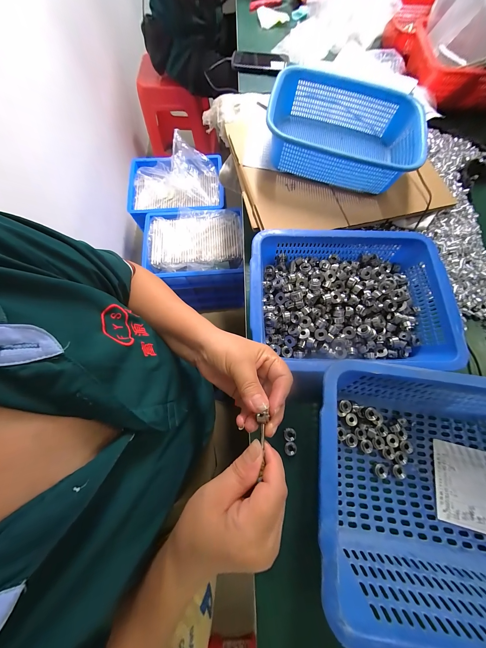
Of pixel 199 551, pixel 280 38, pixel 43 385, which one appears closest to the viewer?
pixel 43 385

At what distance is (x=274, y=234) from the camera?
0.346m

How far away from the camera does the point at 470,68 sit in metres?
0.486

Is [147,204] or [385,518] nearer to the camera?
[385,518]

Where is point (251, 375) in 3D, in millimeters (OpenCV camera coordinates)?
(9, 53, 216)

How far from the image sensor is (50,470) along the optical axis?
0.458 ft

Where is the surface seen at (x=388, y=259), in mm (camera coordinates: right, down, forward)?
(270, -120, 390)

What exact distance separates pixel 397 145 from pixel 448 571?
2.352 ft

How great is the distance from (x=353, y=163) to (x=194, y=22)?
110.6cm

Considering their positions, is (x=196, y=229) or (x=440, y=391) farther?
(x=196, y=229)

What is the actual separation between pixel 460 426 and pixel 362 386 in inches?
7.73

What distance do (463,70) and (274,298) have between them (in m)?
0.723

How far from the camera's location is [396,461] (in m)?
0.336

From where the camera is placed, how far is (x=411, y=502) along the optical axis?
0.324m

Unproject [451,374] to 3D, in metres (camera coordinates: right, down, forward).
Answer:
(0.273, 0.067, 0.275)

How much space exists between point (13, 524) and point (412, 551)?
0.449 metres

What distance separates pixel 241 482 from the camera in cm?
18.1

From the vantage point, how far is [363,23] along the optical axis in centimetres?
60.4

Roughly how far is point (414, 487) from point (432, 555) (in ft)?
0.246

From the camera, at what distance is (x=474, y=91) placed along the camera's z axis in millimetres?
525

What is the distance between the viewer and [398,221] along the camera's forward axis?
0.441 metres

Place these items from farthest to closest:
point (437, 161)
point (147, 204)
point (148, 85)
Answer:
point (148, 85)
point (147, 204)
point (437, 161)

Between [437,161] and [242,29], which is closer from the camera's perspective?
[437,161]
